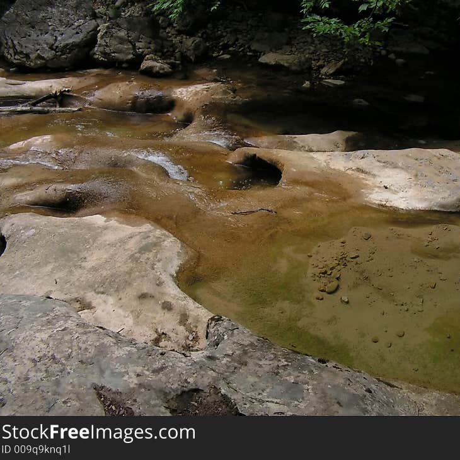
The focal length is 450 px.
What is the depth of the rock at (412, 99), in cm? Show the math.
Edges: (403, 97), (424, 100)
True size: about 39.2 cm
Size in the image = sqrt((424 - 403)^2 + (100 - 97)^2) = 21 px
Depth = focal length * true size / size in the image = 450 * 39.2 / 21 = 840.0 cm
